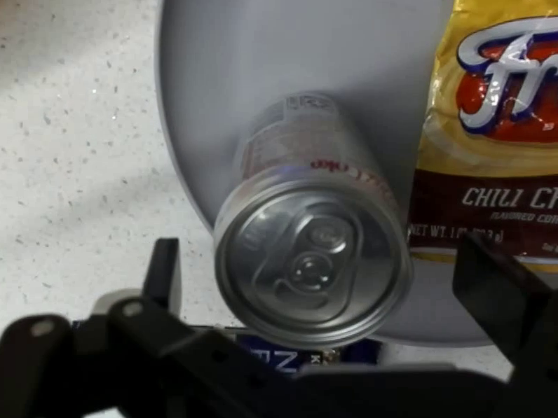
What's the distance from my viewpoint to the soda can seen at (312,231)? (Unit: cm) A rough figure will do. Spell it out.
fourteen centimetres
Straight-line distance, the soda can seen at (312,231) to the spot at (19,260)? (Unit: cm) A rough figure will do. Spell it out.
nineteen centimetres
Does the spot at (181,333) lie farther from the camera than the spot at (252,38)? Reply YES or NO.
NO
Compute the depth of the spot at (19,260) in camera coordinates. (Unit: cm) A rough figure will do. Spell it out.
twenty-six centimetres
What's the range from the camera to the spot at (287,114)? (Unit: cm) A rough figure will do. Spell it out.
nineteen centimetres
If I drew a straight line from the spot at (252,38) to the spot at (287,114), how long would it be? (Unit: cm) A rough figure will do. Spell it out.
five centimetres
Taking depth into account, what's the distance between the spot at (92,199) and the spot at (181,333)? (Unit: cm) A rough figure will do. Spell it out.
seventeen centimetres
